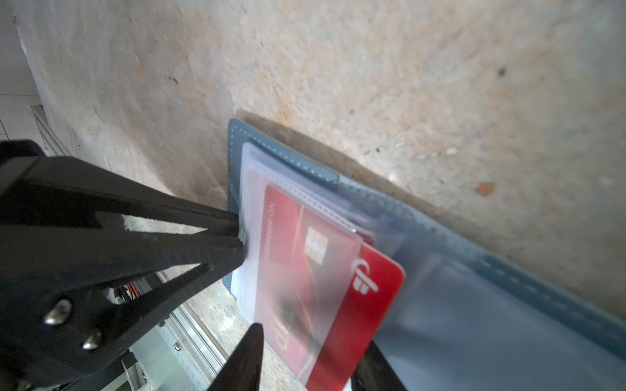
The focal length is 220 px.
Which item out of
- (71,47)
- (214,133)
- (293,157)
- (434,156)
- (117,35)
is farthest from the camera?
(71,47)

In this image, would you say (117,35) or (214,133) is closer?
(214,133)

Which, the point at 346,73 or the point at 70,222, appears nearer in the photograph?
the point at 346,73

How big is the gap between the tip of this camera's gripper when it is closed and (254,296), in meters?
0.03

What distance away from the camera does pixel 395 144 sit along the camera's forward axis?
6.5cm

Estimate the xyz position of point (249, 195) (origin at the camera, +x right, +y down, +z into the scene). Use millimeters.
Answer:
(-23, -6, 96)

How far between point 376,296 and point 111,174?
115 mm

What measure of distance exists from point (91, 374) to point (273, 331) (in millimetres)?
77

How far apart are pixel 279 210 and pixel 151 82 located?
118 millimetres

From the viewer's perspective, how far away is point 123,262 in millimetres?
74

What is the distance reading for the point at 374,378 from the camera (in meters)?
0.06

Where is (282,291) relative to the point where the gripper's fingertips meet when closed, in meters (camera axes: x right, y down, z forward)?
(-0.007, -0.017, 0.003)

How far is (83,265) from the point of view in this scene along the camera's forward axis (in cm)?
6.7

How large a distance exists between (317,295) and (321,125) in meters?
0.06

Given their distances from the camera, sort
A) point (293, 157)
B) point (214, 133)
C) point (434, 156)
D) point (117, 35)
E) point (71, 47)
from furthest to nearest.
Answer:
point (71, 47) > point (117, 35) > point (214, 133) > point (293, 157) > point (434, 156)

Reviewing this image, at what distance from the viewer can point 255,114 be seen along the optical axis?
9.3 centimetres

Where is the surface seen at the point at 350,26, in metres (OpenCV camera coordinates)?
(0.014, -0.049, 0.062)

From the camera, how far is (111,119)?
186 mm

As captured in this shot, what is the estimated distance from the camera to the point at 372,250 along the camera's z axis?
0.209ft

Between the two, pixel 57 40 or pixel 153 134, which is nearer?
pixel 153 134

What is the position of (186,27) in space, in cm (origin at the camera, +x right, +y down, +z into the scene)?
(-5.2, -7.9, 10.0)

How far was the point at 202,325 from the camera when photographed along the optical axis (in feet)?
0.69

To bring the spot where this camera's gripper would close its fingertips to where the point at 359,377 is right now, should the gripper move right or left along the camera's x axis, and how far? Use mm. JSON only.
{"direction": "right", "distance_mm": 21}

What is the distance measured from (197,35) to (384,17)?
84 millimetres

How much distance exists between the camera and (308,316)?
9.0 cm

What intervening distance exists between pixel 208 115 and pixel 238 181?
0.125 feet

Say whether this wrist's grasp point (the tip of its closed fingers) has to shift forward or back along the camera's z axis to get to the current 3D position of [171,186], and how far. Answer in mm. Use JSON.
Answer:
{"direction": "forward", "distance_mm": 66}
